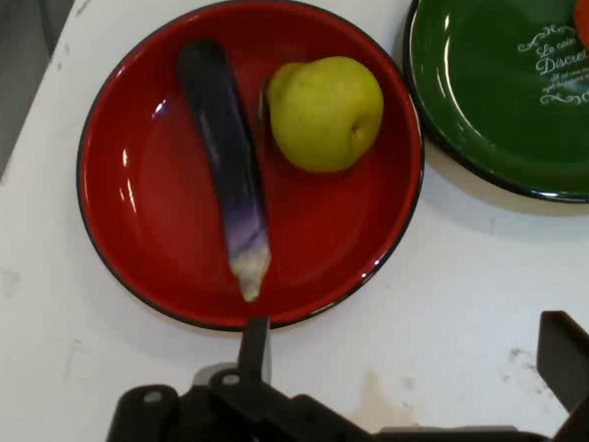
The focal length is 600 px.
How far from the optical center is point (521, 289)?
406mm

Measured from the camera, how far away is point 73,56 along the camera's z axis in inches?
19.59

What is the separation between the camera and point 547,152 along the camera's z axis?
42.0 cm

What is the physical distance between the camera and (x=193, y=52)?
1.439 ft

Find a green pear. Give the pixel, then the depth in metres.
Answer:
[326,112], 0.379 metres

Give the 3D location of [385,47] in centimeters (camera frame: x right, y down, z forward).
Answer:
(6.9, -13.3, 46.4)

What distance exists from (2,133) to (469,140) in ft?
1.726

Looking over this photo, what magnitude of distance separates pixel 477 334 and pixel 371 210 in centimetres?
11.0

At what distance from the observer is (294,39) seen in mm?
458

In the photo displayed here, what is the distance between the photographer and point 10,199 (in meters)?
0.470

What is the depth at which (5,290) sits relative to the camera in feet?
1.478

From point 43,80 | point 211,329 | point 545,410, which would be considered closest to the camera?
point 545,410

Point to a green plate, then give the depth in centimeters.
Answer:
[489, 98], 43.6 centimeters

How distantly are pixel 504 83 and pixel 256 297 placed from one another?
234 millimetres

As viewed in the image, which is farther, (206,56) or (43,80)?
(43,80)

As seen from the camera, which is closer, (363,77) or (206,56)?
(363,77)

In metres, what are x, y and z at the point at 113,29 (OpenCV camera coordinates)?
(-0.149, -0.158, 0.500)

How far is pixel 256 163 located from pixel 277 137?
26mm

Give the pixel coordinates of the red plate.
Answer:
(149, 236)

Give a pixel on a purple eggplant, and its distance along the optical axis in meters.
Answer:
(224, 166), 0.414 meters

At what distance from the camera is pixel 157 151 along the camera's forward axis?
0.463 metres
